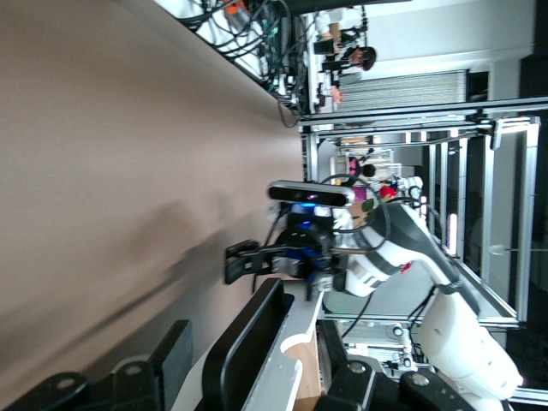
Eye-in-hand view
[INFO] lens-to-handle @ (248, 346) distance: 24.2 cm
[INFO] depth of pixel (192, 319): 46.7 cm
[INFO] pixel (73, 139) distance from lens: 27.5 cm
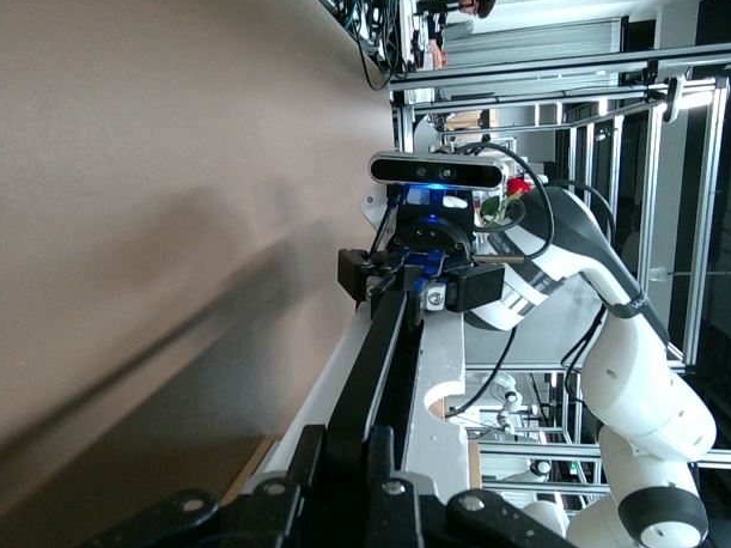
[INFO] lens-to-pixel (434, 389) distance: 23.2 cm
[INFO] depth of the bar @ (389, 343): 20.6 cm
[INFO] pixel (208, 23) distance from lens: 38.0 cm
